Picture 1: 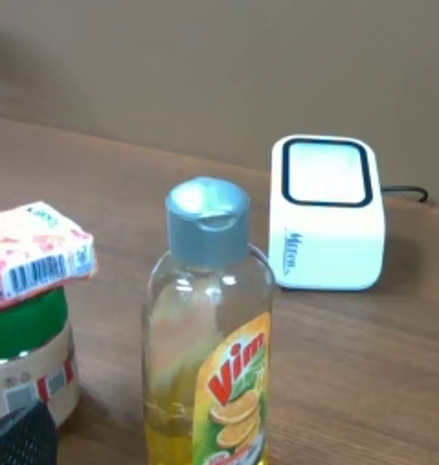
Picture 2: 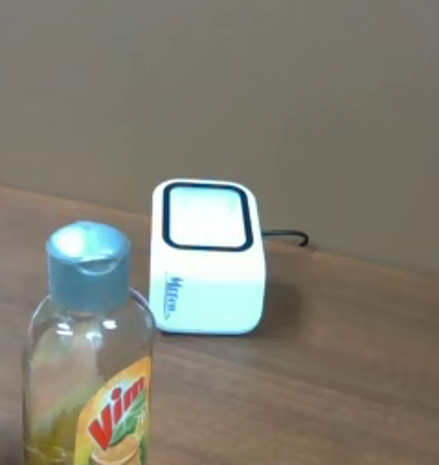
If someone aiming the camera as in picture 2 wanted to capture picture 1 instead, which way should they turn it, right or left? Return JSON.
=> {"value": "left"}
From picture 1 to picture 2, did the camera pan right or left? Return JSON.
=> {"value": "right"}
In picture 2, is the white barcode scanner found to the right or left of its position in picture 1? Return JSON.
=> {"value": "left"}
